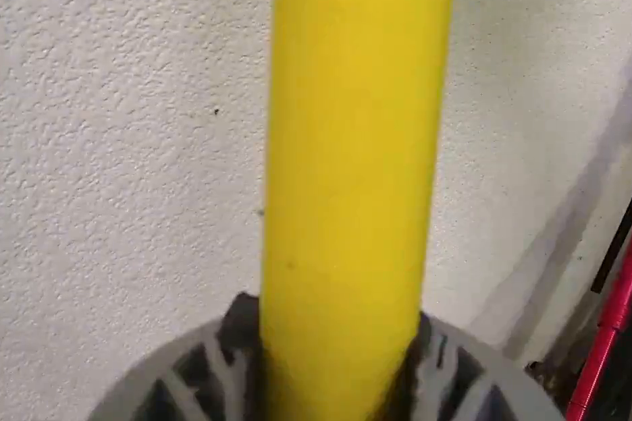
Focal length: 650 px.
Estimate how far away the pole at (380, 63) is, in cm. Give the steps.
True size ≈ 2.8 cm
Opposite edges: (271, 57), (445, 67)
Apparent size = √((445 - 271)² + (67 - 57)²) = 174 px
Distance = focal length × true size / apparent size = 650 × 2.8 / 174 = 10.5 cm
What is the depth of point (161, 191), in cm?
31.6
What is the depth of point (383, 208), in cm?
10.6
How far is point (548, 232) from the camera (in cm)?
63.0
